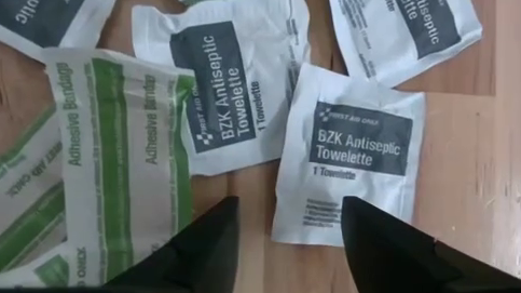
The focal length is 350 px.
- When pixel columns are numbered from the left, which object has the smaller column index, the green-and-white bandage strip at pixel column 120, row 94 or the white packet at pixel column 237, row 37?
= the green-and-white bandage strip
- To bring the green-and-white bandage strip at pixel column 120, row 94 to the middle of the view, should the viewport pan left or right?
= left
- If the frame were rotated by two half-turns, where would the green-striped strip at pixel column 108, row 69 sit relative to the white packet at pixel column 237, row 37, left or right?
= left
- With sorted(objs, key=lambda o: -o.x), would the green-striped strip at pixel column 108, row 69 appear after or before a detection at the image's centre column?
= after
